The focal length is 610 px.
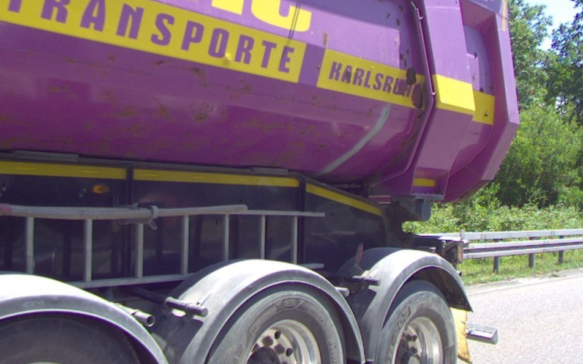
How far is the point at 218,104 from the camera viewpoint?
2.93 m

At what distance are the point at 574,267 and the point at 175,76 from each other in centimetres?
1559

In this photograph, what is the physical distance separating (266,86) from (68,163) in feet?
3.42

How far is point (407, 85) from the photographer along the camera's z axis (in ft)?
12.7

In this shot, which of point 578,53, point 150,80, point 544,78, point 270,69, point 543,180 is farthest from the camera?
point 544,78

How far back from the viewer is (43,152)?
2.50 m

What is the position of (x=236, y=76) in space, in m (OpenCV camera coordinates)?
(-0.26, -0.47, 2.86)

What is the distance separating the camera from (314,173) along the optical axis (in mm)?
3927

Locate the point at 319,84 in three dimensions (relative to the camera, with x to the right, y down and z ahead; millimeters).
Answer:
(135, -497, 3301)

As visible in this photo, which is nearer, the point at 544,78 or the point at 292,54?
the point at 292,54

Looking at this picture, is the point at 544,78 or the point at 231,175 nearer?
the point at 231,175

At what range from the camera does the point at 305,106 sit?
3.34m

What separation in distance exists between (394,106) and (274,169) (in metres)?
0.86

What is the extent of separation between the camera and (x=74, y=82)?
236 centimetres

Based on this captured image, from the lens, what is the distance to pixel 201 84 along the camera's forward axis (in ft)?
9.02

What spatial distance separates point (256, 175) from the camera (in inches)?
135

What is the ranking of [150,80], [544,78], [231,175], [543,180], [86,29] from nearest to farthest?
[86,29] < [150,80] < [231,175] < [543,180] < [544,78]

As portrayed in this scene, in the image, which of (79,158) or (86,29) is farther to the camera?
(79,158)

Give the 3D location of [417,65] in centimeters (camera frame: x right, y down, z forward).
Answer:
(76, -69, 393)

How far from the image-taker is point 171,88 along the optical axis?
264cm

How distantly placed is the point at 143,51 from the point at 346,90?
4.43 feet

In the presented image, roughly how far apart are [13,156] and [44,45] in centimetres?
53

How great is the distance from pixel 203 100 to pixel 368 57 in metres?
1.14
